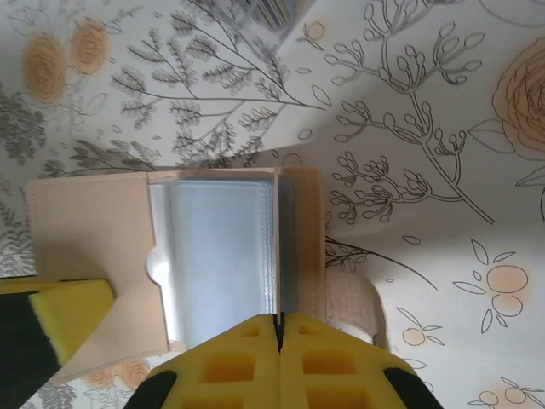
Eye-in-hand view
[INFO] nearer the camera, the spot at pixel 490,98 or the spot at pixel 309,25: spot at pixel 490,98
[INFO] sensor-to-spot at pixel 232,118 distance (centimeters): 15.7
[INFO] direct distance the spot at pixel 352,152–the spot at pixel 187,129 (centimeters): 8.3
[INFO] viewer distance to the spot at pixel 205,214 (centimeters): 15.3
